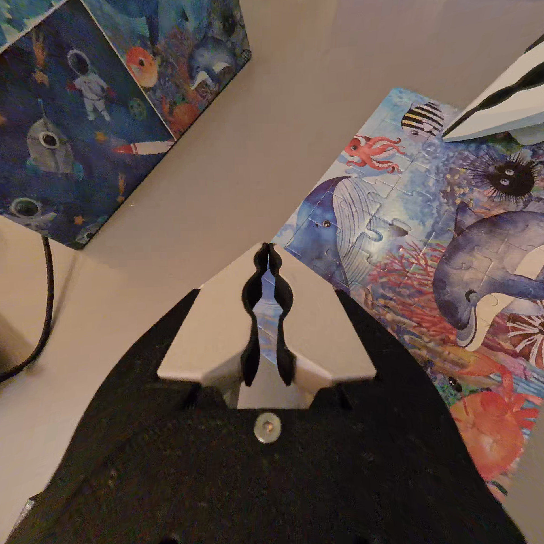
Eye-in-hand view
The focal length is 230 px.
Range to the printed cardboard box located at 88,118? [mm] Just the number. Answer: 182
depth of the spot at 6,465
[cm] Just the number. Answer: 16.6
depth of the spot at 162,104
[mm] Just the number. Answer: 222
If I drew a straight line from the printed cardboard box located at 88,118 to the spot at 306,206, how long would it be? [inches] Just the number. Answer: 7.5
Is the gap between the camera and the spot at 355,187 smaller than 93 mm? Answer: No.
